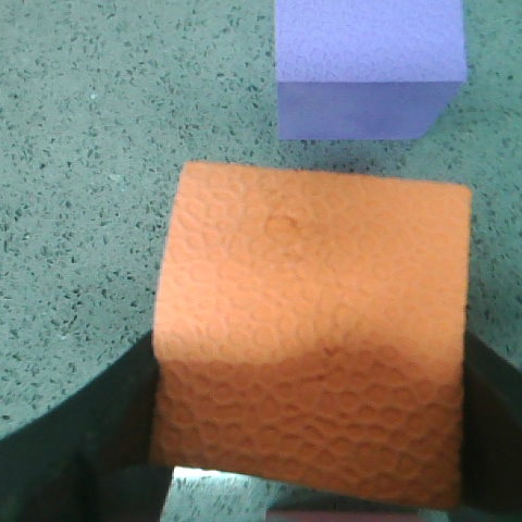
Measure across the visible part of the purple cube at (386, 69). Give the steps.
Physical size: about 5.9 cm
Edge pixels: (277, 69), (465, 69)
Size in the image = 465 - 277 = 188 px
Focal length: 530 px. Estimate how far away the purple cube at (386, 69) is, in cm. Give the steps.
Depth = focal length * physical size / size in the image = 530 * 5.9 / 188 = 16.6 cm
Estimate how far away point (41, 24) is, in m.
0.230
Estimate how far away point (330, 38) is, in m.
0.169
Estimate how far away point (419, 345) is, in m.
0.097
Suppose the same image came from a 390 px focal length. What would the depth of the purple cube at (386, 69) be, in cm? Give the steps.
Depth = focal length * physical size / size in the image = 390 * 5.9 / 188 = 12.2 cm
